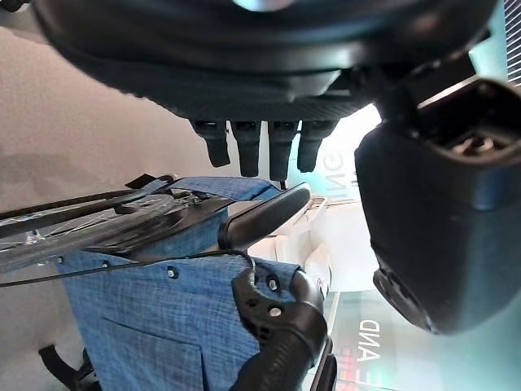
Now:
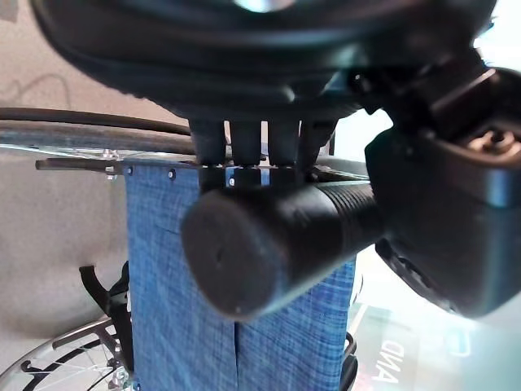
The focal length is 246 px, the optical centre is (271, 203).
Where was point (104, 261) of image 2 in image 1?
[63, 336]
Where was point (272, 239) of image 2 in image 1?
moved
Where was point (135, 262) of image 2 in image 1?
[94, 351]
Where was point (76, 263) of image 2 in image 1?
[32, 347]
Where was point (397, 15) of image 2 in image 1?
on the gripper
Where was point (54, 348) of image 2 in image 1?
out of view
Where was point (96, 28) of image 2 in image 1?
on the gripper
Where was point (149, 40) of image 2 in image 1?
on the gripper
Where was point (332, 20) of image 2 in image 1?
on the gripper
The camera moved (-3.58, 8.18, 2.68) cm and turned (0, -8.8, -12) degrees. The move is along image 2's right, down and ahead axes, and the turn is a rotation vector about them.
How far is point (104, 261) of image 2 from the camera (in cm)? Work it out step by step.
Same point in image 1: (63, 336)
Lens distortion: small
Without the rotation = (63, 336) rotated by (0, 8.8, 12) degrees = (101, 284)
Shift in y = 284 − 261 = 23 px
Pixels from centre = 284 − 203 = 81 px
Depth = (focal length × move down − pixels from centre × move ahead) / shift = (246 × 8.18 − 81 × 2.68) / 23 = (2012.28 − 217.08) / 23 = 1795.2 / 23 = 78.1 cm
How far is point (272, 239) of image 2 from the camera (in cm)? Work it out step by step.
Same point in image 1: it moved, so can't triangulate
Estimated depth ≈ 5.2 cm
